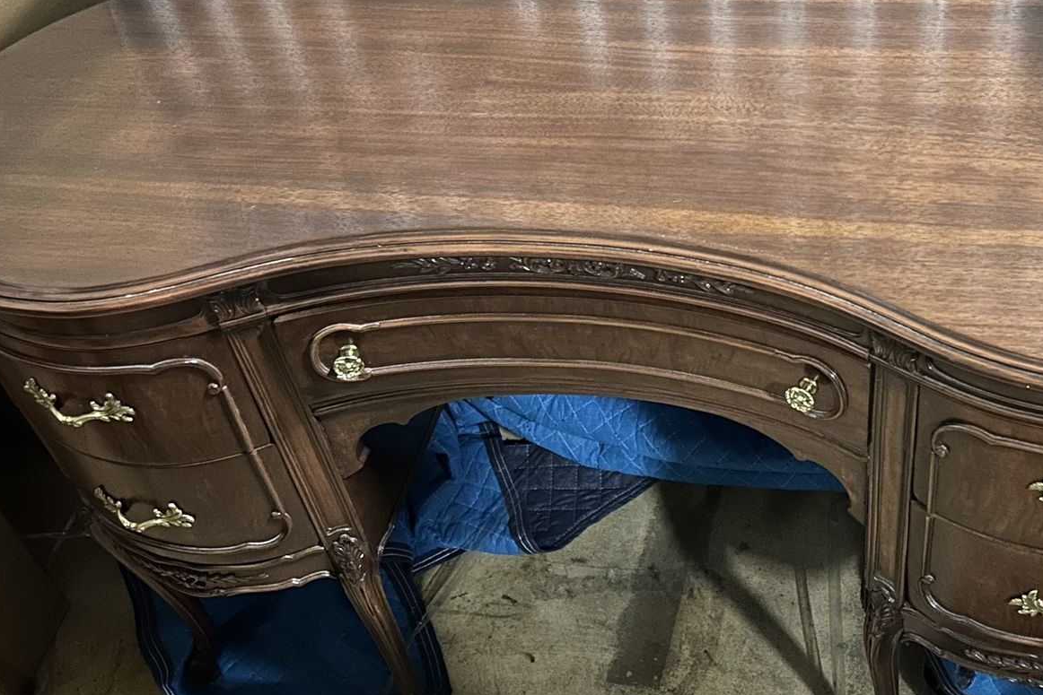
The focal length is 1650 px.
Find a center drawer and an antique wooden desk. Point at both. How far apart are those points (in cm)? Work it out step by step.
Center drawer: pixel (590, 359), depth ≈ 149.1 cm
Antique wooden desk: pixel (678, 248), depth ≈ 135.4 cm
Difference in the image plane ≈ 12.2 cm
Depth difference = 149.1 − 135.4 = 13.7 cm
Distance = √(difference in the image plane² + depth difference²) = √(12.2² + 13.7²) = 18.3 cm
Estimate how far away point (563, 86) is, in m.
1.564
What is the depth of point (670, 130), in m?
1.489
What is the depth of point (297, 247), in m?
1.393
